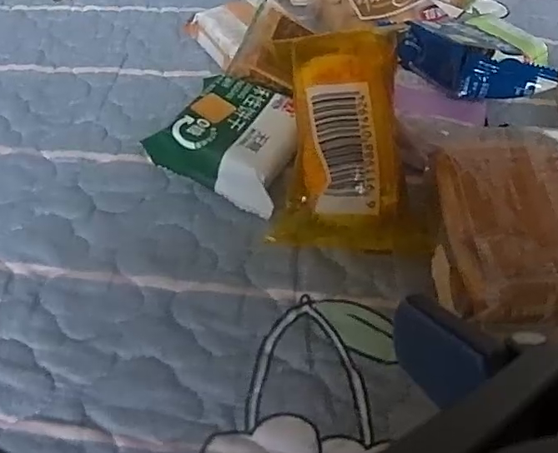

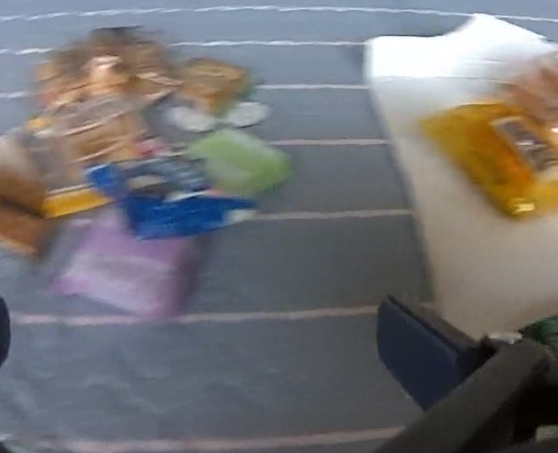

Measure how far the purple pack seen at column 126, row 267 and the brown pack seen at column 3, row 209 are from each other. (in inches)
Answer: My estimate is 3.0 in.
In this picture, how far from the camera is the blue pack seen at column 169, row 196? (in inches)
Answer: 10.8 in, roughly.
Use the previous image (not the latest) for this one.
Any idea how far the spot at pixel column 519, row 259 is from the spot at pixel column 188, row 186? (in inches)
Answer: I get 5.6 in.
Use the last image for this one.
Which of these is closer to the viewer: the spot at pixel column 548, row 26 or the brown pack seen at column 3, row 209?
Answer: Looks like the brown pack seen at column 3, row 209.
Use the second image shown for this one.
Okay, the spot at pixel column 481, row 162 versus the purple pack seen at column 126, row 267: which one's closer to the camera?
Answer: The purple pack seen at column 126, row 267 is the nearer one.
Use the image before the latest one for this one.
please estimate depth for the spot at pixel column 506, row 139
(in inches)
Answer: Around 9.4 in.
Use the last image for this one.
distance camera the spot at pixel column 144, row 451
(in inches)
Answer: Estimated at 9.5 in.
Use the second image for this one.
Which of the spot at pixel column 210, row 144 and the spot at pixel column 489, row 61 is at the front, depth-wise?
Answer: The spot at pixel column 210, row 144 is the nearer one.
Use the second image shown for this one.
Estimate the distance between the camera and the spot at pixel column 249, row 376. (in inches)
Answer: The depth is 10.7 in.
